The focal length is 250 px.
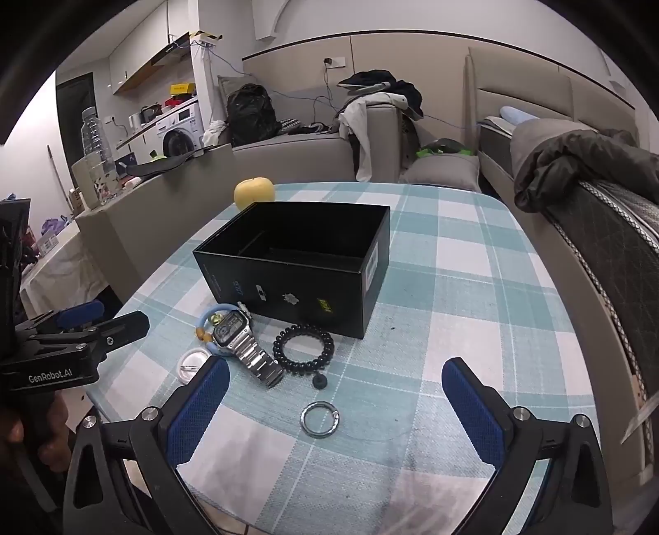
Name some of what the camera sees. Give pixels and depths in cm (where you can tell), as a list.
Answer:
- open black box [297, 272]: 19.2 cm
- metal ring [320, 419]
- checked tablecloth [474, 264]: 28.4 cm

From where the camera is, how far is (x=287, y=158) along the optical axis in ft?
4.483

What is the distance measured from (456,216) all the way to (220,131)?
5.526 feet

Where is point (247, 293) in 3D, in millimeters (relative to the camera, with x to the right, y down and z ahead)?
(-87, 7, 235)

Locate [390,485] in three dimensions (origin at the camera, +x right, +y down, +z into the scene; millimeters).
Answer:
(34, 129, 124)

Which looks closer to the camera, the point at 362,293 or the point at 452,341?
the point at 362,293

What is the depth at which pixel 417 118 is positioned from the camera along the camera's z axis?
1235 millimetres

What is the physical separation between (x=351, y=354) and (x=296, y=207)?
0.180 meters

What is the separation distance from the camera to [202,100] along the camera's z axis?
1.392 m

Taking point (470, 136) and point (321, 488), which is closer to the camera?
point (321, 488)

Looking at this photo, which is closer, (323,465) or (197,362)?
(323,465)

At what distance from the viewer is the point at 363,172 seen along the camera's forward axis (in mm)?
1260

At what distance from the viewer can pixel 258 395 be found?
18.4cm

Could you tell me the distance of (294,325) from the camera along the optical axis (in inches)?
9.02

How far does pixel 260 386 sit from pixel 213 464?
7.9cm

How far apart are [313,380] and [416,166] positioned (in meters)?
1.479

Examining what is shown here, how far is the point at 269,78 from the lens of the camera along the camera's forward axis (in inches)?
59.83

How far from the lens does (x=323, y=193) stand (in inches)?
19.60
